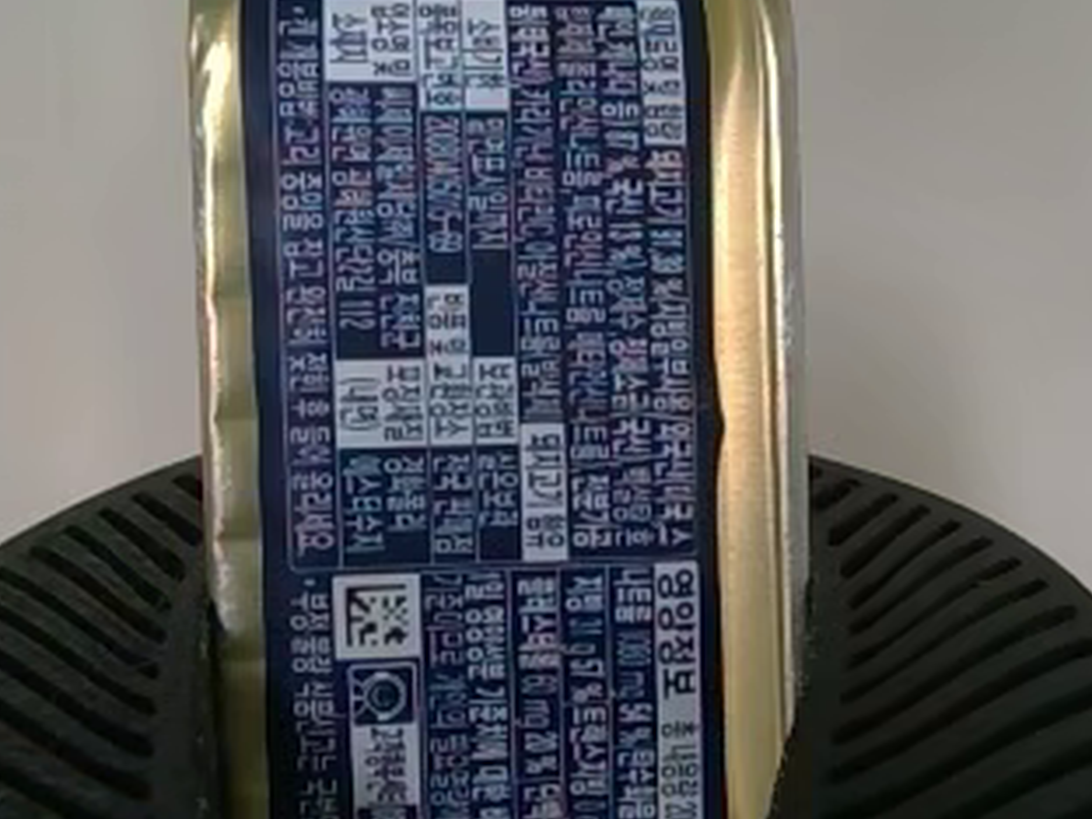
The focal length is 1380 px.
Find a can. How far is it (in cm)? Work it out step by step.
Pixel: (502, 306)
Opposite edges: (208, 465), (799, 443)
Size in the image = √((799 - 208)² + (465 - 443)²) = 591 px
True size ≈ 4.4 cm
Distance from the camera = focal length · true size / size in the image = 1380 · 4.4 / 591 = 10.3 cm
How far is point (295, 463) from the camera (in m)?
0.101
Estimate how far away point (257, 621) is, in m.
0.102
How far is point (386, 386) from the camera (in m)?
0.102
